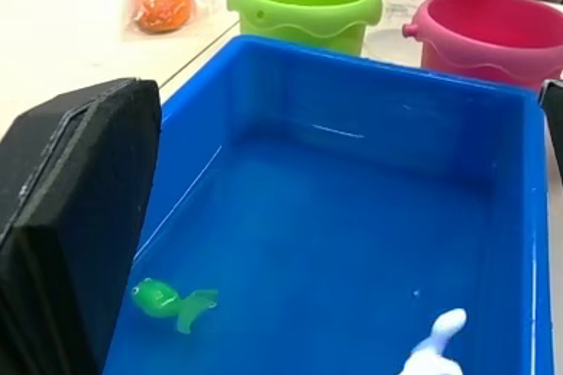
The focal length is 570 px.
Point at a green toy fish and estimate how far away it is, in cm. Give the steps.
Pixel: (157, 297)
Edge pixels: (132, 300), (204, 312)
Apparent span = √((204 - 132)² + (312 - 300)²) = 73 px
Real span ≈ 3.1 cm
Distance from the camera = focal length × real span / apparent span = 570 × 3.1 / 73 = 24.2 cm
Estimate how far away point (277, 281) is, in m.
0.270
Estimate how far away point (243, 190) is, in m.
0.330
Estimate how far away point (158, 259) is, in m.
0.277
